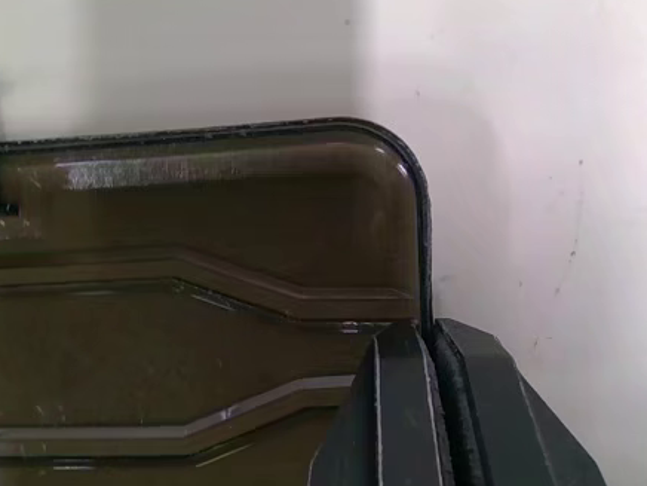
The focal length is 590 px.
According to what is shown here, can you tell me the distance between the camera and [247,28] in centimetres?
11.5

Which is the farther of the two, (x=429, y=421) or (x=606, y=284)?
(x=606, y=284)

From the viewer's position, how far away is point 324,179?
9.8 cm

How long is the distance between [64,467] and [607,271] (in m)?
0.106

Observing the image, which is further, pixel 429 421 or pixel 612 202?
pixel 612 202

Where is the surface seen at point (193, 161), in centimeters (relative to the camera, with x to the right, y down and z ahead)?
(-2.2, -1.4, 10.2)

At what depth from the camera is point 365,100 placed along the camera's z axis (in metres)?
0.111

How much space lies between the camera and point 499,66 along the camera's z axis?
10.8cm

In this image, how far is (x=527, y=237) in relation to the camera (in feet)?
0.344

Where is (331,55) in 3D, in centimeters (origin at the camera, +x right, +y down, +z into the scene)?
(0.2, -3.5, 11.2)

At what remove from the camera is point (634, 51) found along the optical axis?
105mm

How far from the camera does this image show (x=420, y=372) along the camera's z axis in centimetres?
7.2

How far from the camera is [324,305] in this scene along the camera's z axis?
9.9cm

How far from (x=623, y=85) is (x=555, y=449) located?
0.073 metres

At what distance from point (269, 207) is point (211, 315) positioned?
2.2 centimetres

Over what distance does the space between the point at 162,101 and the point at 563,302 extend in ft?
0.276

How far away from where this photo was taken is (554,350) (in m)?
0.102

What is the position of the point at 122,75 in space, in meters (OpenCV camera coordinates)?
(-0.039, -0.033, 0.118)

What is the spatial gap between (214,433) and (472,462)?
0.180ft

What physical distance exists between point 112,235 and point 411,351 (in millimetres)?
59
